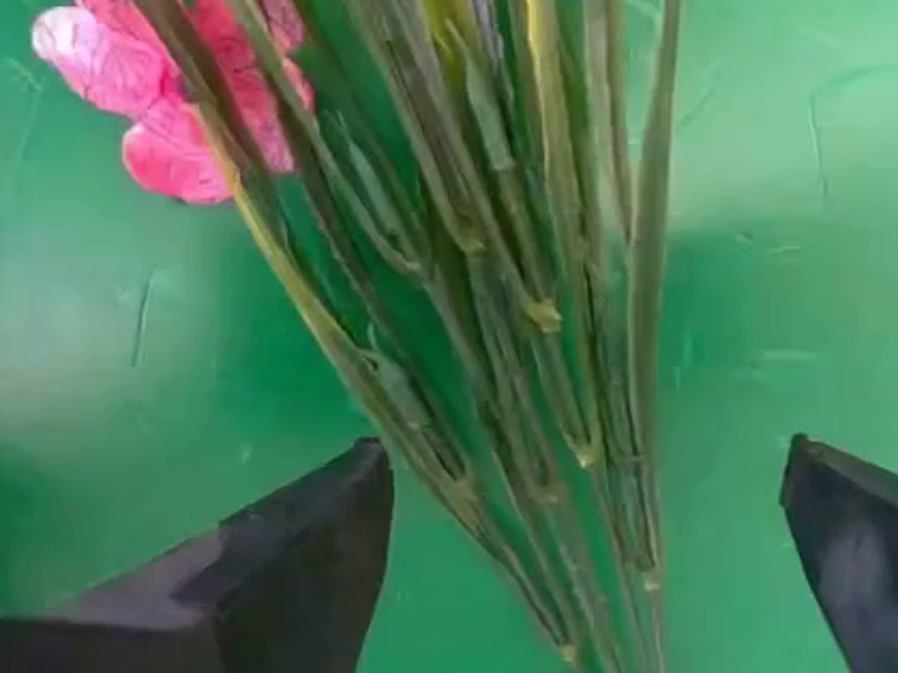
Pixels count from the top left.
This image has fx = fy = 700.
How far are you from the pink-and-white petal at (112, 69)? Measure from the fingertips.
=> About 9.3 cm.
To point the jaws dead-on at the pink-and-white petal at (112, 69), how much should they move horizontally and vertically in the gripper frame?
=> 7.1 cm to the left / 5.9 cm up.
